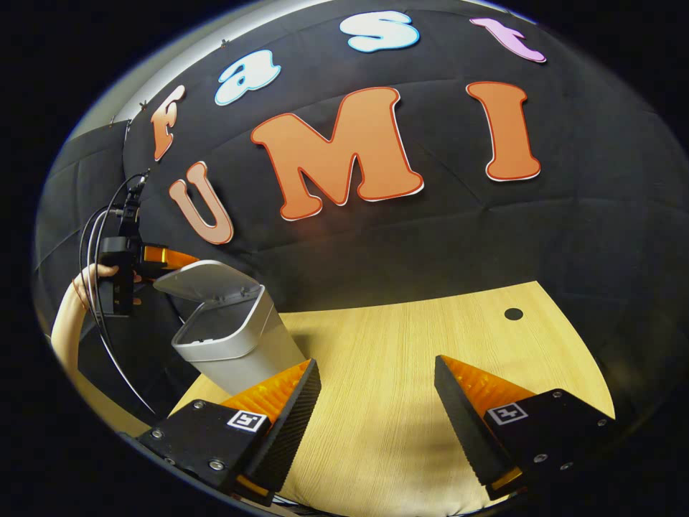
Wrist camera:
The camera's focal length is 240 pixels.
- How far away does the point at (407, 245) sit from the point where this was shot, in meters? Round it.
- 0.62 m
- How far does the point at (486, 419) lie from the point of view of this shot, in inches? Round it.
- 2 in
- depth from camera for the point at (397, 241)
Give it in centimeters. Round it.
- 61 cm
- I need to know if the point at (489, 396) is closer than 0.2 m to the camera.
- yes
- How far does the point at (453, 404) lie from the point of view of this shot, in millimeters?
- 87 mm
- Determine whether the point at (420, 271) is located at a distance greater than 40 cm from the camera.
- yes
